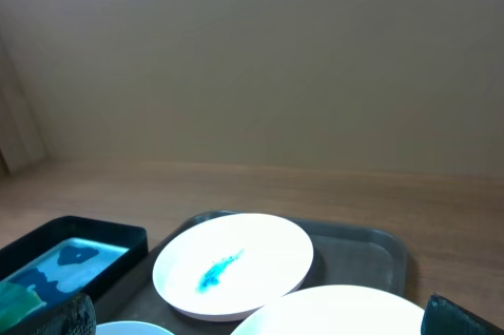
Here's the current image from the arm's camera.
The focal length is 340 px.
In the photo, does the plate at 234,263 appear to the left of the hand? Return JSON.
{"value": true}
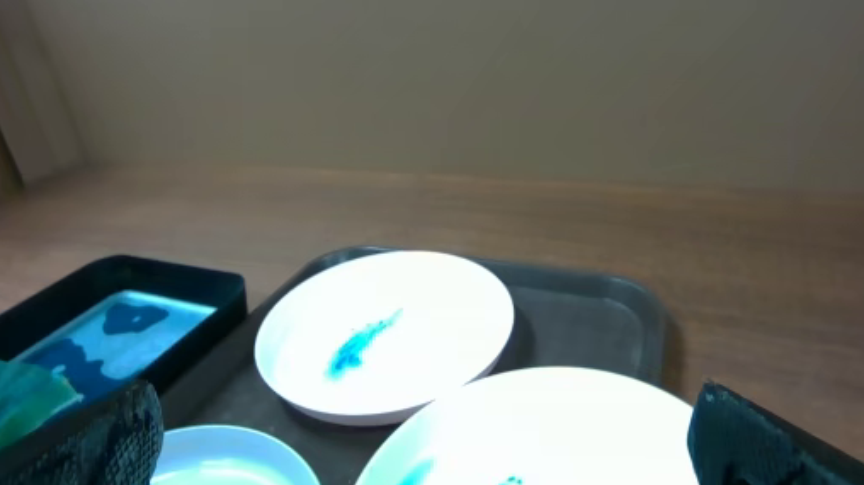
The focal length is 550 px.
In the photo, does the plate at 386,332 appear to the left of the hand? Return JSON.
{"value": true}
